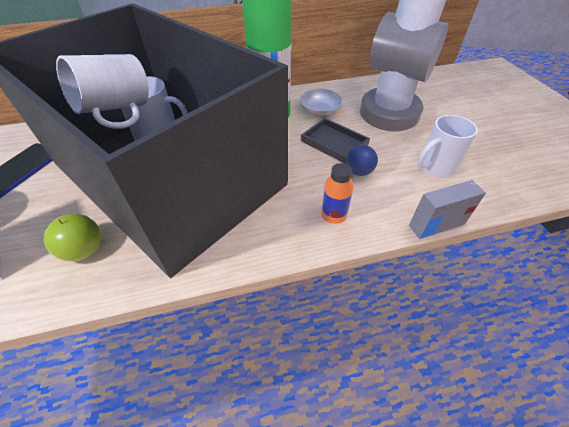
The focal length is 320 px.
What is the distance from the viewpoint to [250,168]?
1.567 feet

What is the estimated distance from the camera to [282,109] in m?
0.46

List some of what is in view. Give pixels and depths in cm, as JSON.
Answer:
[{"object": "mug", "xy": [103, 84], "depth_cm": 47.6}, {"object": "bottle", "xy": [337, 194], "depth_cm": 47.9}, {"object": "box", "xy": [445, 208], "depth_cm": 46.3}]

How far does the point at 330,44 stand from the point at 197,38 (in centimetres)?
57.7

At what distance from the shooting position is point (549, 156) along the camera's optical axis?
0.64 metres

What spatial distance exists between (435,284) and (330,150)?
1.05 meters

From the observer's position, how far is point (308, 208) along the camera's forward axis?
0.55m

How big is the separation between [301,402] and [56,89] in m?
1.13

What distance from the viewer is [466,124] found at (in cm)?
57.2

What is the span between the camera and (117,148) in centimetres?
65.9

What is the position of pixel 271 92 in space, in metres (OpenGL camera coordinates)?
(-0.017, 0.162, -0.426)

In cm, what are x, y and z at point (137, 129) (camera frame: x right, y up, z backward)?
(-28.6, 16.3, -62.2)

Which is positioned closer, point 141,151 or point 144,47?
point 141,151

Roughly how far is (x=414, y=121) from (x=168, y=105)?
51.2 cm

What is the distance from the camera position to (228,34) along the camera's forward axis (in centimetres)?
86.8

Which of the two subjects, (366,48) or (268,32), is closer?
(268,32)

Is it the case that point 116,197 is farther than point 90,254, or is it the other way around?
point 90,254

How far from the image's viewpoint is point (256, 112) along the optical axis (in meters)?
0.42
